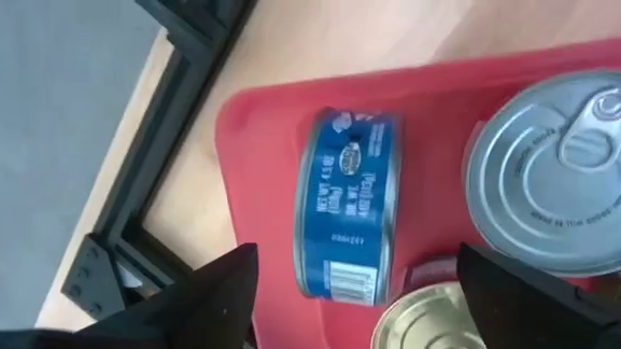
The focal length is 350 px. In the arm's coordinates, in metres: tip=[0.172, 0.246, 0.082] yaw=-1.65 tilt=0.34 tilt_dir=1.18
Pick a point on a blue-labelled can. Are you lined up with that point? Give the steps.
Blue-labelled can: at (347, 205)
Spot straight below the gripper: (375, 240)
Offset right in the image ≈ -0.011 m
Offset up in the image ≈ 0.012 m
Image right, in the arm's axes = (cos(yaw), sin(yaw)) = (cos(-1.65), sin(-1.65)) = (-0.079, -0.997)
Image up, in the arm's axes = (-sin(yaw), cos(yaw)) = (0.997, -0.079)
Move = offset right * image right + offset up * image up = -0.011 * (-0.079, -0.997) + 0.012 * (0.997, -0.079) = (0.013, 0.010) m
Goal = tip + move = (0.172, 0.246) + (0.013, 0.010) = (0.185, 0.256) m
Distance to move = sqrt(0.013^2 + 0.010^2) = 0.016 m
Lined up (within 0.02 m)? 0.016 < 0.02, so yes
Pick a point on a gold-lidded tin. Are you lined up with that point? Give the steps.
Gold-lidded tin: at (443, 334)
Spot straight below the gripper: (375, 240)
Offset right in the image ≈ 0.027 m
Offset up in the image ≈ -0.061 m
Image right, in the arm's axes = (cos(yaw), sin(yaw)) = (cos(-1.65), sin(-1.65)) = (-0.079, -0.997)
Image up, in the arm's axes = (-sin(yaw), cos(yaw)) = (0.997, -0.079)
Move = offset right * image right + offset up * image up = 0.027 * (-0.079, -0.997) + (-0.061) * (0.997, -0.079) = (-0.063, -0.022) m
Goal = tip + move = (0.172, 0.246) + (-0.063, -0.022) = (0.109, 0.224) m
Distance to move = sqrt((-0.063)^2 + (-0.022)^2) = 0.067 m
Lined up (within 0.02 m)? 0.067 >= 0.02, so no
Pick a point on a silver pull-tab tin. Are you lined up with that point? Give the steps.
Silver pull-tab tin: at (568, 171)
Spot straight below the gripper: (375, 240)
Offset right in the image ≈ 0.072 m
Offset up in the image ≈ 0.020 m
Image right, in the arm's axes = (cos(yaw), sin(yaw)) = (cos(-1.65), sin(-1.65)) = (-0.079, -0.997)
Image up, in the arm's axes = (-sin(yaw), cos(yaw)) = (0.997, -0.079)
Move = offset right * image right + offset up * image up = 0.072 * (-0.079, -0.997) + 0.020 * (0.997, -0.079) = (0.014, -0.073) m
Goal = tip + move = (0.172, 0.246) + (0.014, -0.073) = (0.186, 0.173) m
Distance to move = sqrt(0.014^2 + (-0.073)^2) = 0.074 m
Lined up (within 0.02 m)? 0.074 >= 0.02, so no
